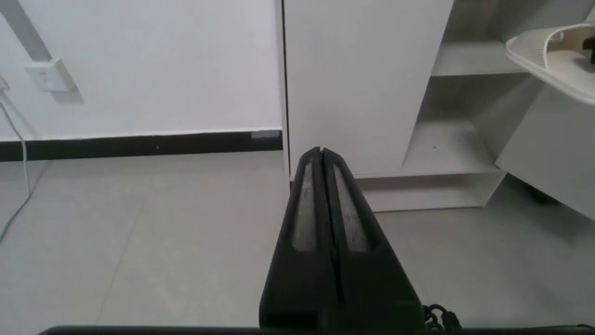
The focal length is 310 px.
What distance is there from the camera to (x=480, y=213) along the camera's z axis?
84.3 cm

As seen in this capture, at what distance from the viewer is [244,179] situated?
3.037ft

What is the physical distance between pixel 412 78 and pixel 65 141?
103.0 cm

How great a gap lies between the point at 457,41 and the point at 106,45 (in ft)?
2.897

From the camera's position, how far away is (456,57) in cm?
65.7

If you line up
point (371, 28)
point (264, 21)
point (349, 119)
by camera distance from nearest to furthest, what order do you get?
point (371, 28) < point (349, 119) < point (264, 21)

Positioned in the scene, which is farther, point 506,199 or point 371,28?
point 506,199

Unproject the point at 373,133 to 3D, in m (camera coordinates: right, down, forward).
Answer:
(0.169, -0.081, 0.644)

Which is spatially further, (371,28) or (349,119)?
(349,119)

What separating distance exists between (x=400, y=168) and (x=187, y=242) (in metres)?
0.570

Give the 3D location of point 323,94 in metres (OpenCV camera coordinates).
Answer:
(0.057, -0.146, 0.572)

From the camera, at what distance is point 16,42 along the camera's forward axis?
754 mm

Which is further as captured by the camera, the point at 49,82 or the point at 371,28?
the point at 49,82

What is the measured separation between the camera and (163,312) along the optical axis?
25.97 inches

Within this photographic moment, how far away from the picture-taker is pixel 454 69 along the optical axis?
0.622 metres

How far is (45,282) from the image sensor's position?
28.08 inches

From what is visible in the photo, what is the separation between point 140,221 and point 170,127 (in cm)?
30.6

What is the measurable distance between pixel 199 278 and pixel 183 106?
0.501m

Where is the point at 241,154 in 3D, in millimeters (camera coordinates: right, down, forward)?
(-174, -57, 997)

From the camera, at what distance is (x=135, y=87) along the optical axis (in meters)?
0.855

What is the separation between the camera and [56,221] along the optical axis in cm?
83.2

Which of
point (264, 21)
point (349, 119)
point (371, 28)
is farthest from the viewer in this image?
point (264, 21)

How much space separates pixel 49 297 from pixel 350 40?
33.59 inches
